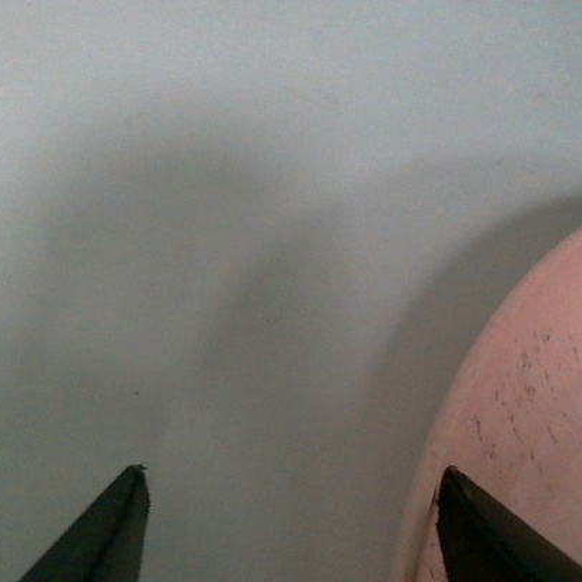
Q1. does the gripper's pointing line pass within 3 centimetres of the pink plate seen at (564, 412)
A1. No

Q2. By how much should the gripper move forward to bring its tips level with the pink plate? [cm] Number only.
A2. 2.8

